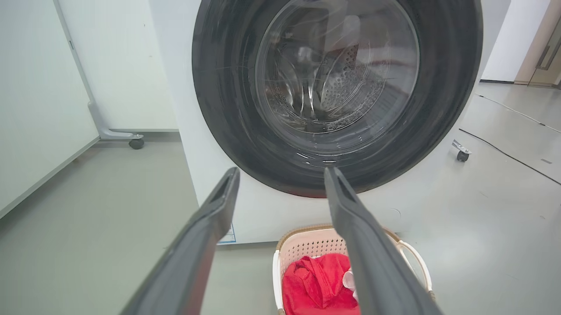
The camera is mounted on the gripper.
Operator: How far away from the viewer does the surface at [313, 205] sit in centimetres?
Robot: 56.1 centimeters
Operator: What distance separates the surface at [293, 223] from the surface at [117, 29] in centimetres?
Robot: 112.9 centimeters
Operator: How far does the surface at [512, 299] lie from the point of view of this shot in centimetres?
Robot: 54.2 centimeters
